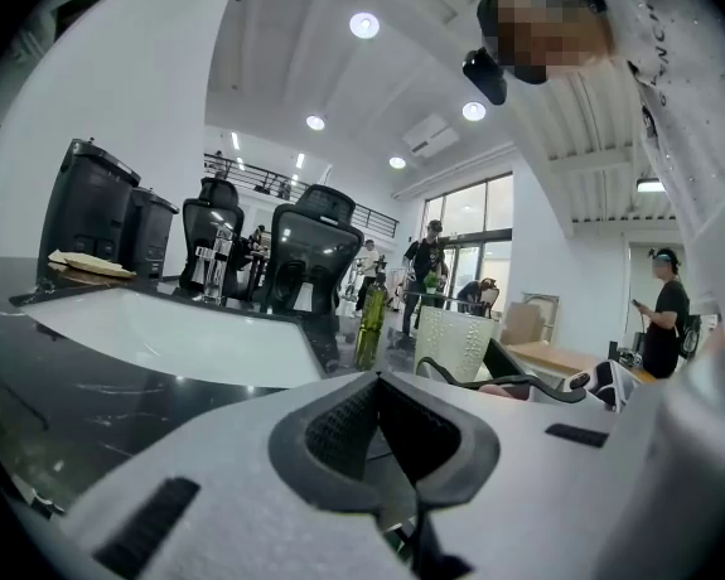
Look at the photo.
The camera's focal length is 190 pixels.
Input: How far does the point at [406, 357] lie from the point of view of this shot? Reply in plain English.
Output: In this image, the depth of the point at [406, 357] is roughly 37.6 centimetres.
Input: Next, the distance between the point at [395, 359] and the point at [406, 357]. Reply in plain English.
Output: The straight-line distance between the point at [395, 359] and the point at [406, 357] is 3.7 centimetres.
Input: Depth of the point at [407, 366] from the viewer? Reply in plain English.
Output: The camera sees the point at [407, 366] at a depth of 32.8 centimetres.
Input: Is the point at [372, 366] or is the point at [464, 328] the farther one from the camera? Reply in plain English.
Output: Between the point at [372, 366] and the point at [464, 328], the more distant from the lens is the point at [372, 366].
